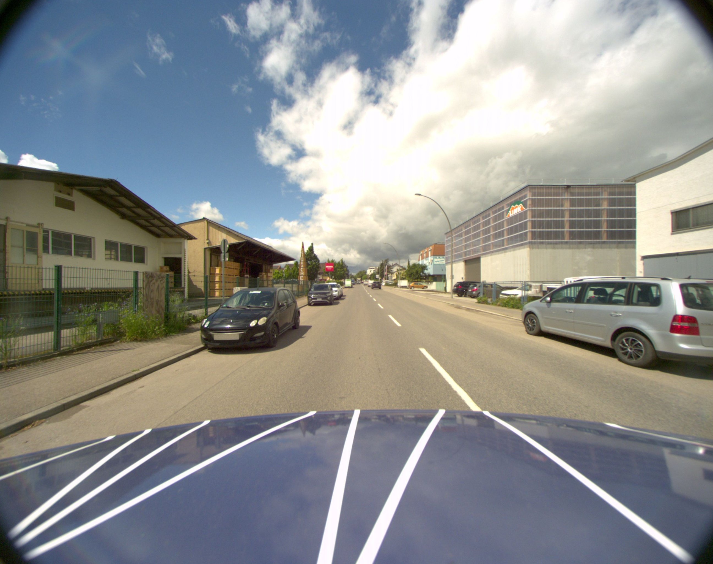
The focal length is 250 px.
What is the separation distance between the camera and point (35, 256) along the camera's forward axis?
11.8 metres

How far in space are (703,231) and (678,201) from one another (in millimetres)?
2424

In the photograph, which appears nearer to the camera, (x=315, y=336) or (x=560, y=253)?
(x=315, y=336)

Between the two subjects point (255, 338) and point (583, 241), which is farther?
point (583, 241)

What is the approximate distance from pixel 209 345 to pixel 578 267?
35.8 metres

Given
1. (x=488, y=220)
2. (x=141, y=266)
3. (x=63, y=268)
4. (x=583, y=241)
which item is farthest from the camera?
(x=488, y=220)

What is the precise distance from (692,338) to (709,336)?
0.16 metres

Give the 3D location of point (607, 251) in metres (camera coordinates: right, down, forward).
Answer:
(27.66, -3.69, 27.76)

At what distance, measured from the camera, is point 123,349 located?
5979 mm

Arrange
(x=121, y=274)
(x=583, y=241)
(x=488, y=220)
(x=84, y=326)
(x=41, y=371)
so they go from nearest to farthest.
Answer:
(x=41, y=371) → (x=84, y=326) → (x=121, y=274) → (x=583, y=241) → (x=488, y=220)

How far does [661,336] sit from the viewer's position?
413cm

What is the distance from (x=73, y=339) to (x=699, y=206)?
28826 millimetres

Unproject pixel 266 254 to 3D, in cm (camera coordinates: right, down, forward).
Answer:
(-1167, -385, 3209)

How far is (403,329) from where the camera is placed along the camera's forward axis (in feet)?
28.9

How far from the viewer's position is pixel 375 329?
9.12 meters

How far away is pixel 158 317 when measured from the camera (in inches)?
290

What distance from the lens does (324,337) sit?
25.4 feet

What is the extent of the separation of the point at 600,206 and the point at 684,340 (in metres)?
40.5

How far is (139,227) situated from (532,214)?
137 ft

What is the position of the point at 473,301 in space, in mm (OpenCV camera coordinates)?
(9777, 1395, 21097)

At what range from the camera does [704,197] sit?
583 inches

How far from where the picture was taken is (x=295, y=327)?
8391 mm

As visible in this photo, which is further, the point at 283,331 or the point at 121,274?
the point at 121,274
